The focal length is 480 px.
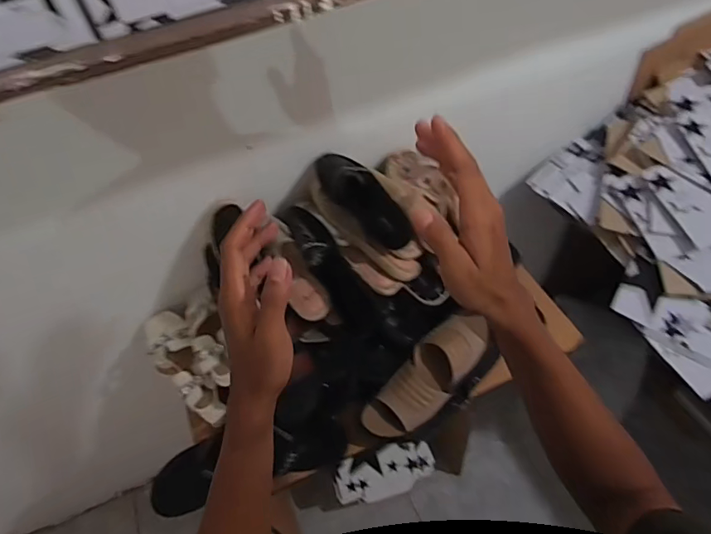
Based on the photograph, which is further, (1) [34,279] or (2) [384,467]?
(2) [384,467]

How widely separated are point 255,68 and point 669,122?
2.983ft

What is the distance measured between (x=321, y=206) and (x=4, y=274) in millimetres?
873

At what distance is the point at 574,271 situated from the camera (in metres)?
1.69

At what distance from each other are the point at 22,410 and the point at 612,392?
174.2cm

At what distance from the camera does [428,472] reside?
1.36 meters

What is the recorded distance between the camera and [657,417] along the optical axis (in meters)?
1.66

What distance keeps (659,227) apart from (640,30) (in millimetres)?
458

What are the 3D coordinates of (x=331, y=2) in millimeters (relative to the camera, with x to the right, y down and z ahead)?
(-19, -206, 374)

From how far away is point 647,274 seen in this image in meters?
0.98

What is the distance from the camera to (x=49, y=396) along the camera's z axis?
134.6 centimetres

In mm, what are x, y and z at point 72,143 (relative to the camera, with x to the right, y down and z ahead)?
(-600, -263, 1021)

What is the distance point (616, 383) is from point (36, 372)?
1.71 metres

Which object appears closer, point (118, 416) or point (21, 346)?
point (21, 346)

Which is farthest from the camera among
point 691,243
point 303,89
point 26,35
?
point 691,243

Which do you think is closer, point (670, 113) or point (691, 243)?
point (691, 243)

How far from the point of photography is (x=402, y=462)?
1358 mm

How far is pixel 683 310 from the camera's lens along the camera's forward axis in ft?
3.13

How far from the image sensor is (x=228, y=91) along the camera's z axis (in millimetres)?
743

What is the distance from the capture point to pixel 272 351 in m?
0.36

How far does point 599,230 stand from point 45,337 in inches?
54.89

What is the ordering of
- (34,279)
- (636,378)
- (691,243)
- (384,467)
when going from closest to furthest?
(691,243)
(34,279)
(384,467)
(636,378)

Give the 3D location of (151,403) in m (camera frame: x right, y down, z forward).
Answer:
(-0.675, 0.451, 1.591)
